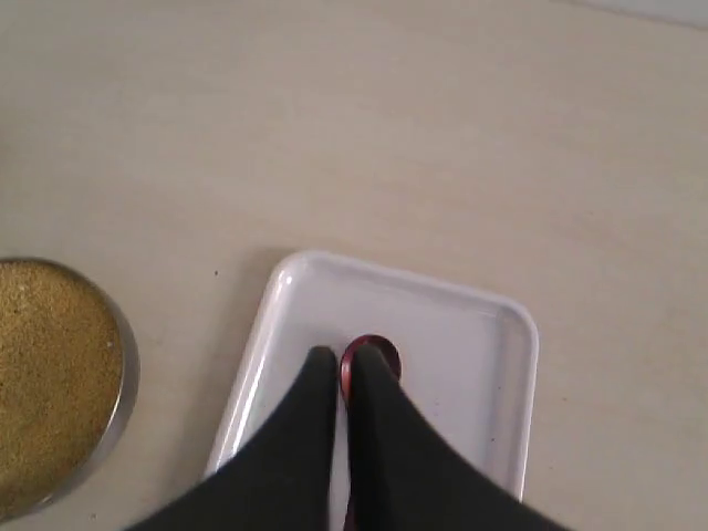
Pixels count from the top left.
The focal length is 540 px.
the millet at pixel x=44, y=377 left/right from fingers = Left 18.5 centimeters.
the millet at pixel x=44, y=377 distance along gripper axis = 18.6 centimeters.
side shift to align with the tray at pixel x=465, y=344 = Right 8.6 centimeters.
jaw tips to the tray at pixel x=465, y=344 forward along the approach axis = 24.5 centimeters.
